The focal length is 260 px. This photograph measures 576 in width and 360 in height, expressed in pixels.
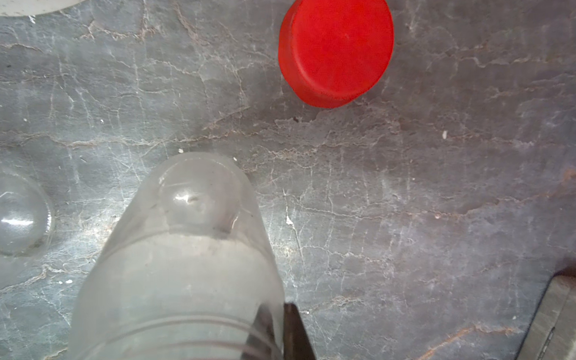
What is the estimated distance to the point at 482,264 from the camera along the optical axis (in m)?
0.244

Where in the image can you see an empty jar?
(182,269)

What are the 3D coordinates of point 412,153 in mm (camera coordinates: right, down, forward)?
(98, -20, 209)

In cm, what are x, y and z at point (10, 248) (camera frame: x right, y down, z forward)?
(-19.8, 4.5, 17.1)

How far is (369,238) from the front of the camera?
219mm

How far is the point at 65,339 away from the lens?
0.192 m

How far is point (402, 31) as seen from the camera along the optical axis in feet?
0.612

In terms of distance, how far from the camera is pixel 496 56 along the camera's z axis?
203 mm

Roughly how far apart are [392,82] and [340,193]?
0.284ft

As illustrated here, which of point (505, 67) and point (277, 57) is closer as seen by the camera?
point (277, 57)

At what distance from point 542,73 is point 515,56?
29 millimetres

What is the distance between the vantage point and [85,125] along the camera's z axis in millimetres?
163

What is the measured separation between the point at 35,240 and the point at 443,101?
31.7 cm

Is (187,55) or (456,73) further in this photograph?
(456,73)

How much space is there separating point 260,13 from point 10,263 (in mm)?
242

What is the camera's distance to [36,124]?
15.8 centimetres

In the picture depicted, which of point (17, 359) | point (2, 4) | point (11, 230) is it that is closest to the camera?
point (2, 4)

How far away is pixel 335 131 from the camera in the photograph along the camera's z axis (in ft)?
0.637
